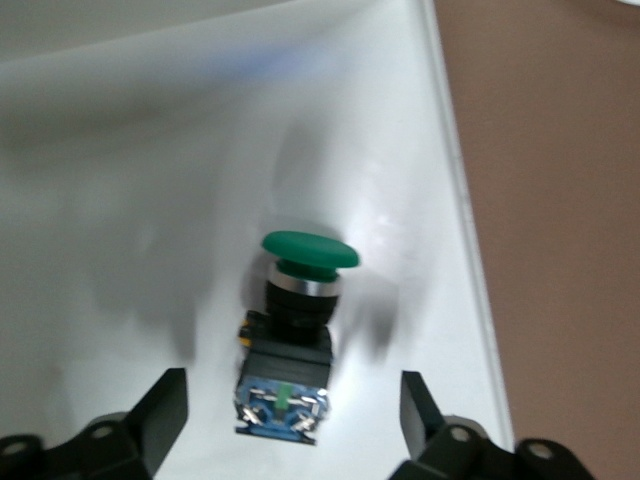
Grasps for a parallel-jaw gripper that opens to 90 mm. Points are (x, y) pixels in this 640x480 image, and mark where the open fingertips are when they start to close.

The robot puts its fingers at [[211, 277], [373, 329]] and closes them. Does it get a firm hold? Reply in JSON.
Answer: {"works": true}

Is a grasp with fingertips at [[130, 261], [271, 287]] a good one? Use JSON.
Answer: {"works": false, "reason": "finger_hits_object"}

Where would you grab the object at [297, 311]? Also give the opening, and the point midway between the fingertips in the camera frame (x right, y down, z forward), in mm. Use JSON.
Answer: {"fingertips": [[219, 311], [350, 337]], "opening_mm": 62, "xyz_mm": [-17, 39, 180]}

